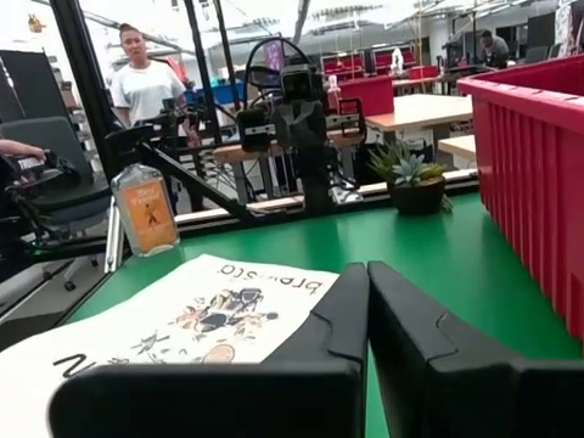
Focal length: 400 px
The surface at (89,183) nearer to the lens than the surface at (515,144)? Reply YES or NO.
NO
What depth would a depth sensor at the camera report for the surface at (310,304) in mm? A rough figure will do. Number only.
457
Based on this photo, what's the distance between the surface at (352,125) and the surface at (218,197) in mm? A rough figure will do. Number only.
329
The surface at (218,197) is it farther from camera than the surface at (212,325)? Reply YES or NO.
YES
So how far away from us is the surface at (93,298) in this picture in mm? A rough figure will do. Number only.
604
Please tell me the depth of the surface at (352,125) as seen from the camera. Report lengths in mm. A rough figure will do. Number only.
591
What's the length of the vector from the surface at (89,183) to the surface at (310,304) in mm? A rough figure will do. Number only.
3285
